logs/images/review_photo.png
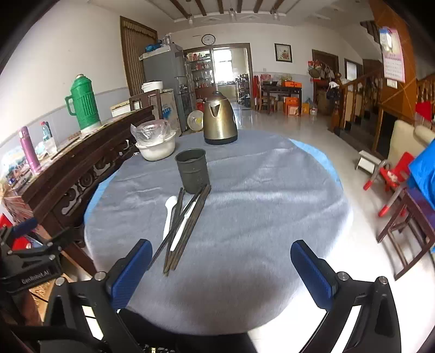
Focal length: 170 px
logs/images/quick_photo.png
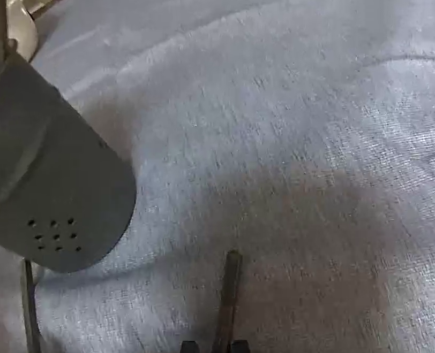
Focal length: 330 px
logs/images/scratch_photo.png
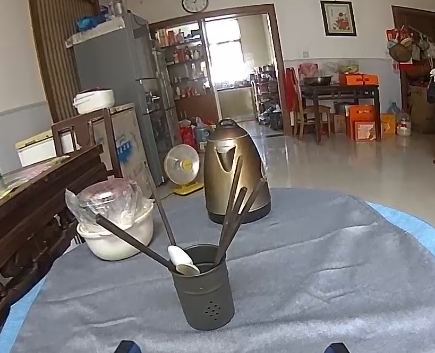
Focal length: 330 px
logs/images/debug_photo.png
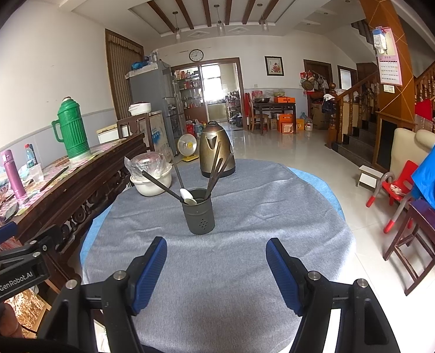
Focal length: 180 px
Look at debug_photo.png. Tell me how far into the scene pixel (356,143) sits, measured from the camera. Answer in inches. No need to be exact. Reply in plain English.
In camera coordinates, pixel (356,143) has a depth of 90 inches.

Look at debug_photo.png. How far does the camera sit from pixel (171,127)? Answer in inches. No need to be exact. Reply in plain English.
The camera is separated from pixel (171,127) by 118 inches.

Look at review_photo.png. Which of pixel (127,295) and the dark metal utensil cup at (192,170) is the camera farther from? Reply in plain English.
Of pixel (127,295) and the dark metal utensil cup at (192,170), the one farther from the camera is the dark metal utensil cup at (192,170).

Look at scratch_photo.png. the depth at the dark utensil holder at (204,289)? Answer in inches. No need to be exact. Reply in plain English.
From where the picture was taken, the dark utensil holder at (204,289) is about 16 inches away.

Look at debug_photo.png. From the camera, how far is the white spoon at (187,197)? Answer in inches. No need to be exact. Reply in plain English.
Seen from the camera, the white spoon at (187,197) lies at a depth of 17 inches.

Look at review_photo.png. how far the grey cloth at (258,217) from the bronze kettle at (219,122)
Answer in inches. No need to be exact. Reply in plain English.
The distance of the grey cloth at (258,217) from the bronze kettle at (219,122) is about 18 inches.

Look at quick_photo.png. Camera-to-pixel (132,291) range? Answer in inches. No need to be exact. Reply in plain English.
In camera coordinates, pixel (132,291) has a depth of 6 inches.

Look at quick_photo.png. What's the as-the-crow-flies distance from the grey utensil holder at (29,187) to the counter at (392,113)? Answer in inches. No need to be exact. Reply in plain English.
The distance from the grey utensil holder at (29,187) to the counter at (392,113) is 7 inches.

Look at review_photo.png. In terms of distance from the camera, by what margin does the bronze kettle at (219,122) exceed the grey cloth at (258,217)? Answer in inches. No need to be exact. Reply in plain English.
The bronze kettle at (219,122) is more remote from the camera than the grey cloth at (258,217) by 12 inches.

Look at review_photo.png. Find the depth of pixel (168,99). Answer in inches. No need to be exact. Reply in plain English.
Pixel (168,99) appears at a camera distance of 87 inches.

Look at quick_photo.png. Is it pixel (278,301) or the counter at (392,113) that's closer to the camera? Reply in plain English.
Depth-wise, of pixel (278,301) and the counter at (392,113), the nearer is pixel (278,301).

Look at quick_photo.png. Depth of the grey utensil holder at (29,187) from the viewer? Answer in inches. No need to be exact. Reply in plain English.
The grey utensil holder at (29,187) has a depth from the camera of 4 inches.

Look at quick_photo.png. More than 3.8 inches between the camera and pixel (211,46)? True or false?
true

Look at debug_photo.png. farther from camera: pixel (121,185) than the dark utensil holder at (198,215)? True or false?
true

